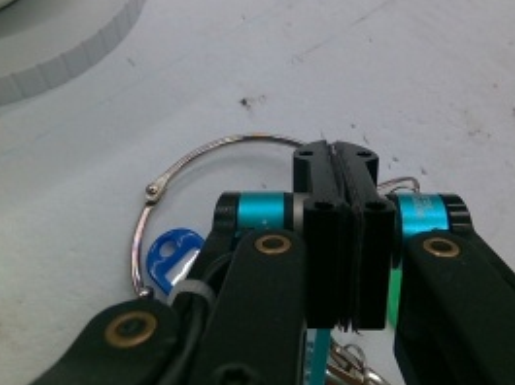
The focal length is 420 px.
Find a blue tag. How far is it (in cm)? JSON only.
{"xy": [181, 240], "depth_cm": 14.6}
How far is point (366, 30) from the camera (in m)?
0.238
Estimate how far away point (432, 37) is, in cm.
24.5
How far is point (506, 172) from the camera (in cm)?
20.3
